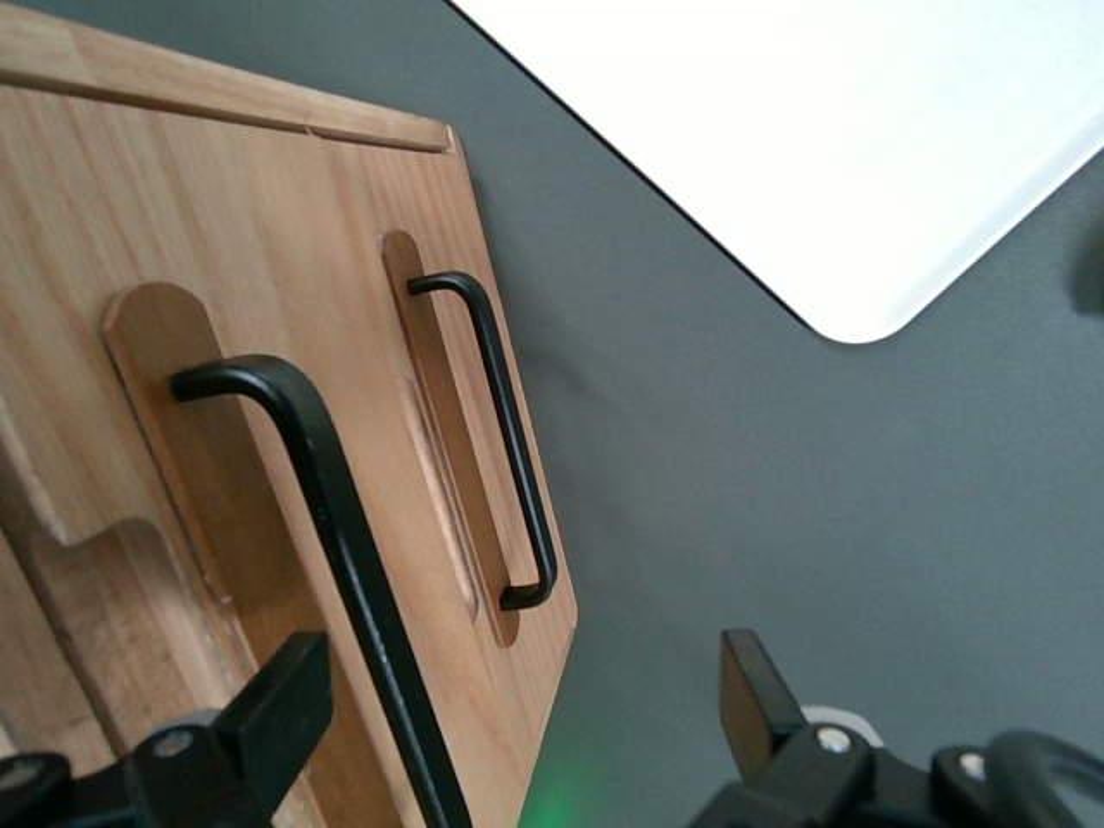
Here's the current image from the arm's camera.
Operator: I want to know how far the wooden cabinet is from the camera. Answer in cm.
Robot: 15 cm
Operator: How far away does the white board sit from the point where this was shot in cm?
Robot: 35 cm
